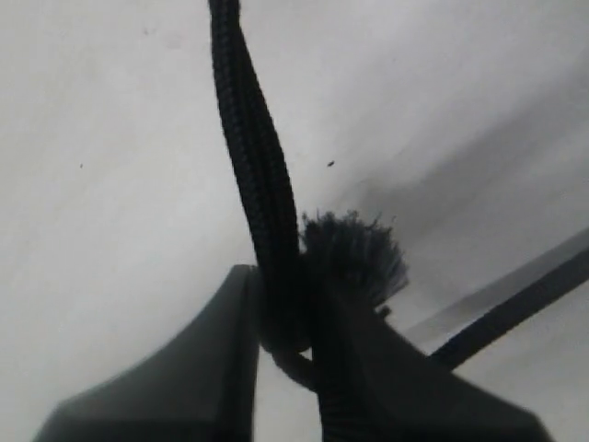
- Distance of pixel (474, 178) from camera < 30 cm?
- Yep
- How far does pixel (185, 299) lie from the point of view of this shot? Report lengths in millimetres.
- About 220 mm
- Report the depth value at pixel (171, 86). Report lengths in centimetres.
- About 20.2 cm
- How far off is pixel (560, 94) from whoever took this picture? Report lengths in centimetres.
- About 14.7 cm
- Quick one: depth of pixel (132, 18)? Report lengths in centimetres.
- About 20.4 cm
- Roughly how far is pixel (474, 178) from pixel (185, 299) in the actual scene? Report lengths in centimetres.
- About 14.2 cm
